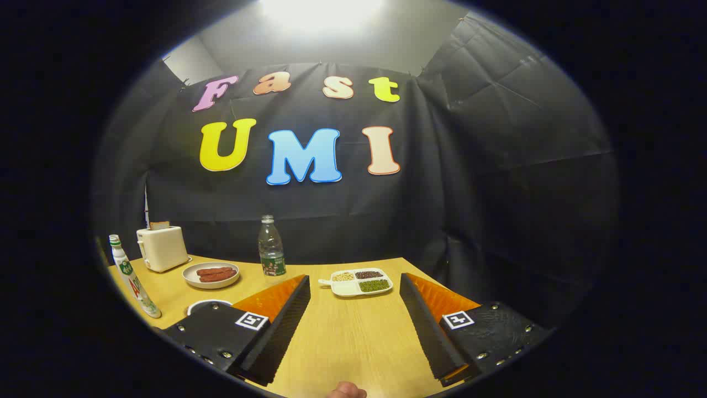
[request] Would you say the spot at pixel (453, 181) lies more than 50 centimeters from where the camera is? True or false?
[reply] True.
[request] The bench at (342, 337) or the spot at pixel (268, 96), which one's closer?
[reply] bench at (342, 337)
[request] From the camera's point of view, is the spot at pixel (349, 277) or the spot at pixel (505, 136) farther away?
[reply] spot at pixel (505, 136)
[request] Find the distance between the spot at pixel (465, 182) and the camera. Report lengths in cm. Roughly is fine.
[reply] 79
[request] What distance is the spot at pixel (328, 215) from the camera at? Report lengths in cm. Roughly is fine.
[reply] 80
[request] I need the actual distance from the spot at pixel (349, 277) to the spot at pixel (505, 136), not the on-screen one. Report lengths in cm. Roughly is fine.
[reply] 87
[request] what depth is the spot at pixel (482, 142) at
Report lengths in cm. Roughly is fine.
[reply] 66
